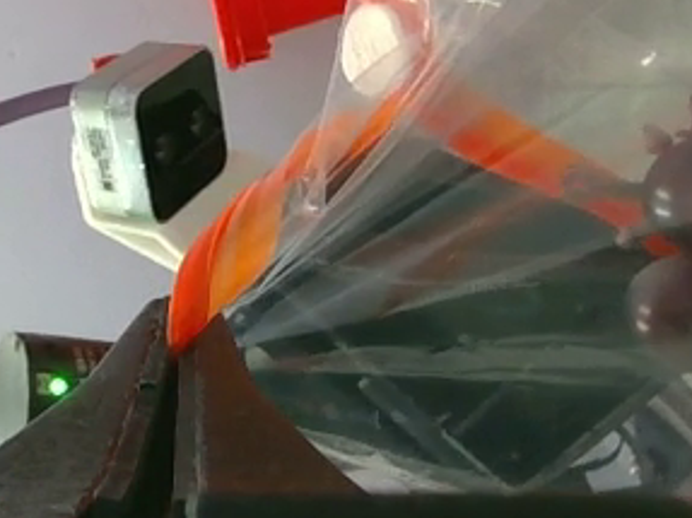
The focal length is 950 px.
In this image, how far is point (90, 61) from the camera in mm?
762

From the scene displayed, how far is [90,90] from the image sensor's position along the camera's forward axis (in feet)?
0.87

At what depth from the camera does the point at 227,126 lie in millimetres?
792

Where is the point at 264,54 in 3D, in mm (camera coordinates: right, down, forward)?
(-41, -103, 468)

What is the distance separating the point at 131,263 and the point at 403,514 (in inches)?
31.83

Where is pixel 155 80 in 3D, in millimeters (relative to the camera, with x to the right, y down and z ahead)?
(-55, -52, 267)

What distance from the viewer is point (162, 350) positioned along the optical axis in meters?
0.12

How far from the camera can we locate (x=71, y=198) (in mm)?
793

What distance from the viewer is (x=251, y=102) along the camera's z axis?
0.79m

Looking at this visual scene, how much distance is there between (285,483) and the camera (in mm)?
81

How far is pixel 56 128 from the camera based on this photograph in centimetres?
77.3

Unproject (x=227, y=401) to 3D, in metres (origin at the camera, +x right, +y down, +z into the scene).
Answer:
(-0.013, 0.015, 0.100)

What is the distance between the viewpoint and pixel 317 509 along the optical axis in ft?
0.11
